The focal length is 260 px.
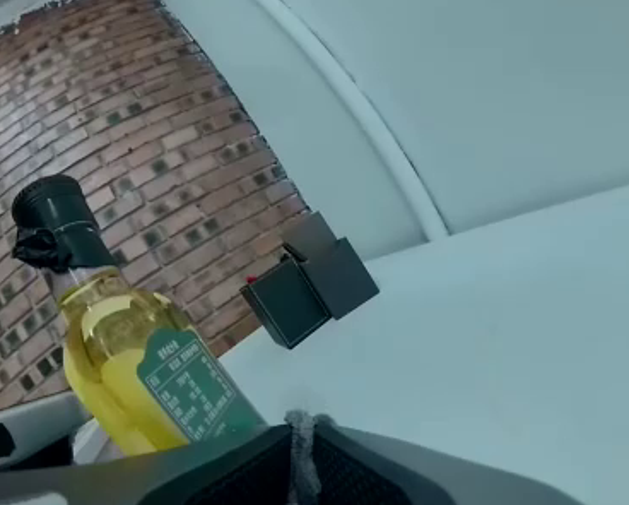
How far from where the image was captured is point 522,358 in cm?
12.2

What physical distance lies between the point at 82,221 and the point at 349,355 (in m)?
0.244

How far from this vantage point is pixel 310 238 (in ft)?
1.400

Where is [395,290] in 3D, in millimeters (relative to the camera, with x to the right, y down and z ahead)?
(114, 51, 350)

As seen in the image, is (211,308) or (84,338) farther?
(211,308)

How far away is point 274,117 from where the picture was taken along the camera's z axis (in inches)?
28.37

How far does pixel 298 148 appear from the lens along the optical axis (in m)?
0.711

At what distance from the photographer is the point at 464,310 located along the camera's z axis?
0.208 metres

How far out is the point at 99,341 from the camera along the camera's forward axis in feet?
0.231

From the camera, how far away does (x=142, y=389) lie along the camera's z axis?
0.069 m

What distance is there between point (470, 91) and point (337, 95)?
0.262 m

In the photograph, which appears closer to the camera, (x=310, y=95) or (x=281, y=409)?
(x=281, y=409)

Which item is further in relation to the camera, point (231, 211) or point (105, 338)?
point (231, 211)

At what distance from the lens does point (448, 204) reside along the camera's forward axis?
45.6 cm

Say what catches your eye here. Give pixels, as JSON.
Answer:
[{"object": "white pipe", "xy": [301, 38]}, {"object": "white bench", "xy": [585, 317]}]

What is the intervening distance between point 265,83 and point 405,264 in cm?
60.8

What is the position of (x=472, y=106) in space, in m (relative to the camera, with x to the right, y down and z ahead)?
(0.234, -0.226, 0.342)

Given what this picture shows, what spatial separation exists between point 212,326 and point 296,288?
0.395 m
